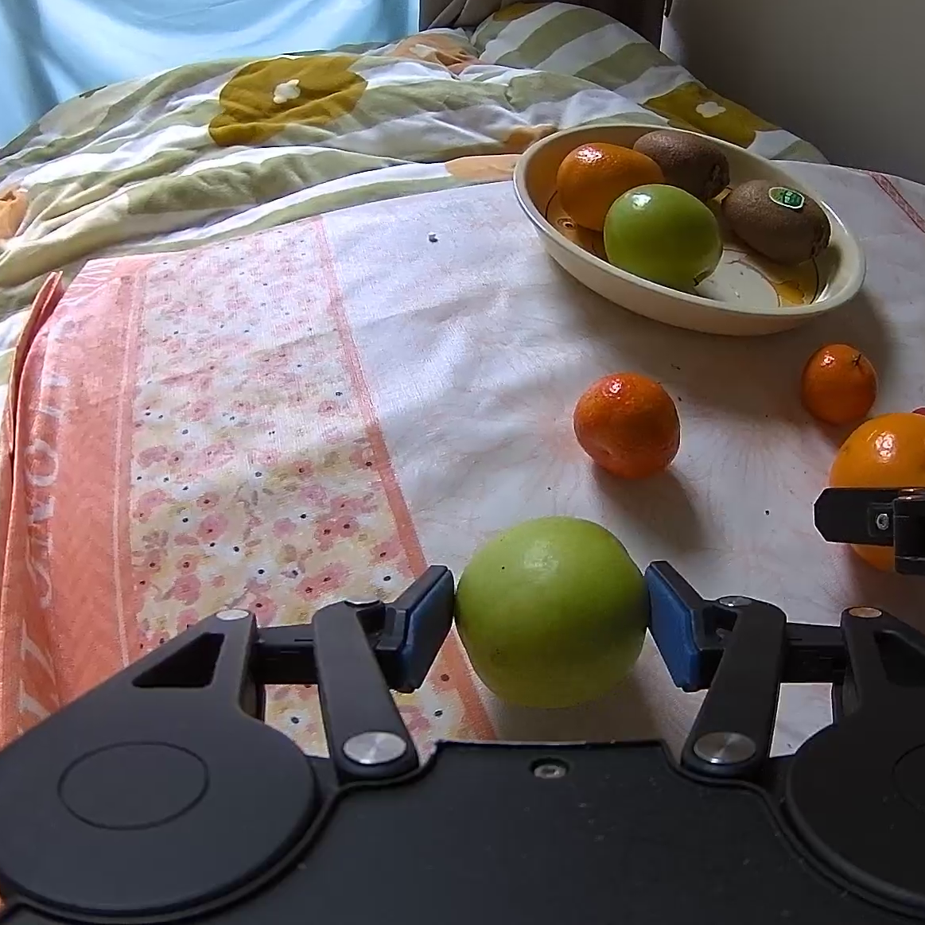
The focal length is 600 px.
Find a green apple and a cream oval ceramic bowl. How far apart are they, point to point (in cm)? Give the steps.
Green apple: pixel (552, 596), depth ~ 12.6 cm
Cream oval ceramic bowl: pixel (733, 308), depth ~ 24.0 cm
Gap in the image plane ~ 11.9 cm
Depth gap = 24.0 - 12.6 = 11.4 cm
Total distance = sqrt(gap in the image plane**2 + depth gap**2) = sqrt(11.9**2 + 11.4**2) = 16.5 cm
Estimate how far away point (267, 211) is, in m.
0.615
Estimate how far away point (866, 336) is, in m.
0.300
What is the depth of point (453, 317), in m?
0.269
